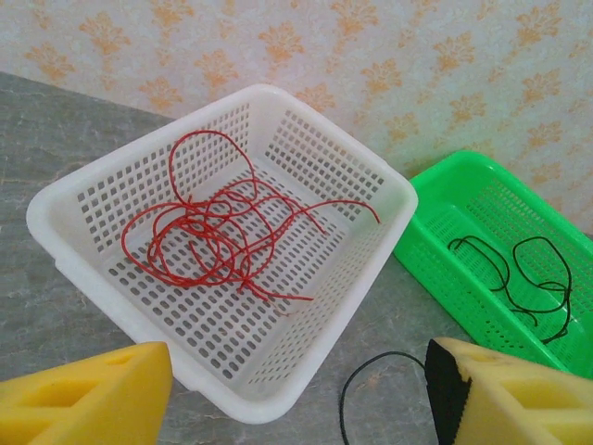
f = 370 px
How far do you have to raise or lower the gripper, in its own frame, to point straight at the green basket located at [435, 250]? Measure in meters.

down: 0.146 m

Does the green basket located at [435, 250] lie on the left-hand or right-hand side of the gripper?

right

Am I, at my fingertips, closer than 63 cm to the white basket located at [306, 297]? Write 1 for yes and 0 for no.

1

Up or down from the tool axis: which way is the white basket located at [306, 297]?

down

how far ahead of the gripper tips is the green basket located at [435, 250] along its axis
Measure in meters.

0.310 m

